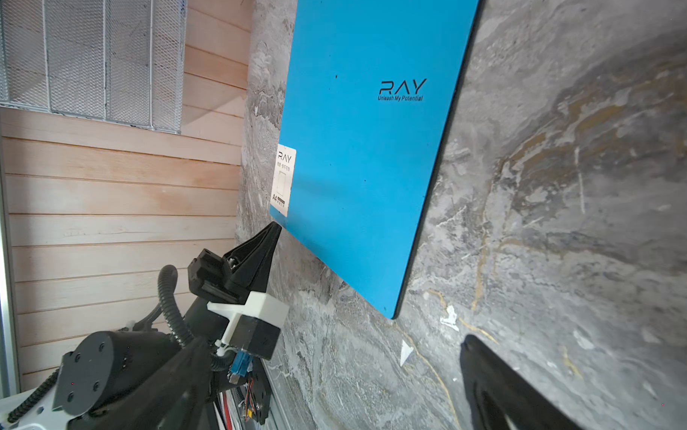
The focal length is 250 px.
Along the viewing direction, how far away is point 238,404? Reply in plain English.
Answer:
Close to 52.2 cm.
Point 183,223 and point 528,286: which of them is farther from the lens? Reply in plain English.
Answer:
I'd go with point 183,223.
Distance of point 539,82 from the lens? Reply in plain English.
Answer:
I'd estimate 12.2 cm.
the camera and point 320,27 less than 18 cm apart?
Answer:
No.
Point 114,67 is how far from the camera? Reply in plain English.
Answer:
40.6 cm, roughly.
